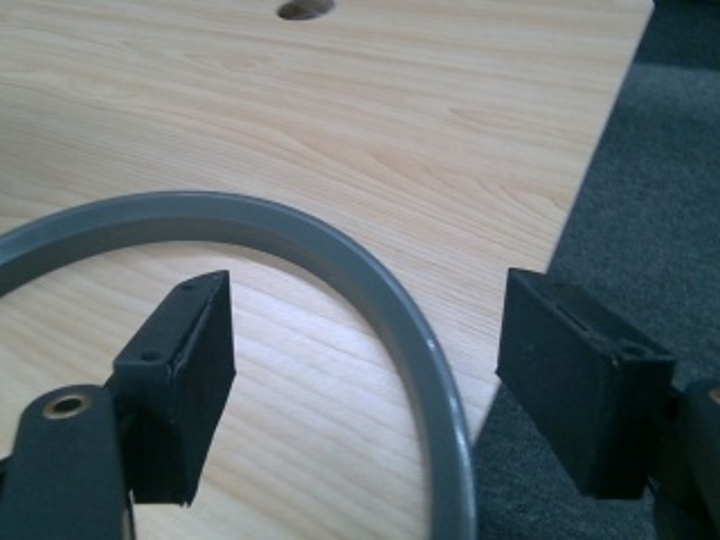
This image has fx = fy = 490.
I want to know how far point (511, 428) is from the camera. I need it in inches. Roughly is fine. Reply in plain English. Along the camera's viewing axis, point (511, 428) is 33 inches out.
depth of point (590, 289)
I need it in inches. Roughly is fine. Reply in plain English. Point (590, 289) sits 40 inches from the camera.
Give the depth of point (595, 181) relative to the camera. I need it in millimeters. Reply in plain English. Point (595, 181) sits 1207 millimeters from the camera.
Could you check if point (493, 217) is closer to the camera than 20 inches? yes
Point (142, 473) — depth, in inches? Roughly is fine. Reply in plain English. Relative to the camera, point (142, 473) sits at a depth of 3 inches.
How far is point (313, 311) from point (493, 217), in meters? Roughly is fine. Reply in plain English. As the crow flies, point (313, 311) to point (493, 217) is 0.10 meters.
